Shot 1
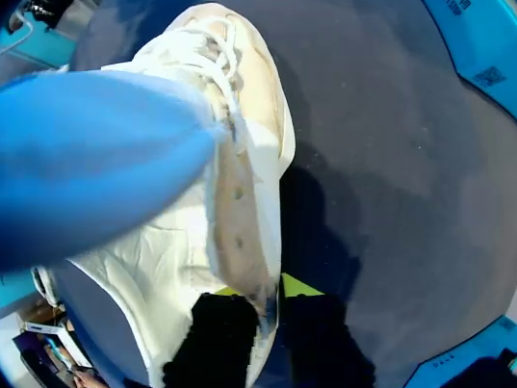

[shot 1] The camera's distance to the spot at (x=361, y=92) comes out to 15cm.
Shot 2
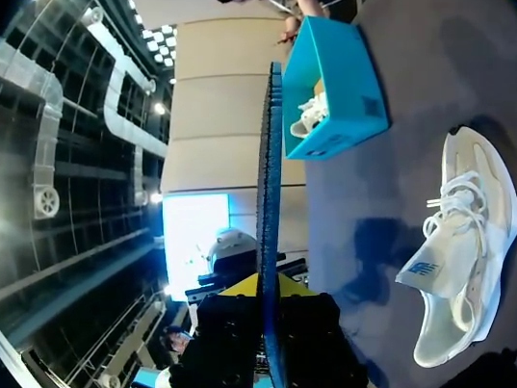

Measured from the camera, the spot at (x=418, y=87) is 23cm away.
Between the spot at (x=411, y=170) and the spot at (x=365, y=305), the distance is 36cm.
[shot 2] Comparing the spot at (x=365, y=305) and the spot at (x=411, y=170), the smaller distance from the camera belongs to the spot at (x=411, y=170).
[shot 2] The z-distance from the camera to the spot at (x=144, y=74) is 490cm.
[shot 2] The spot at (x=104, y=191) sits 425cm from the camera.
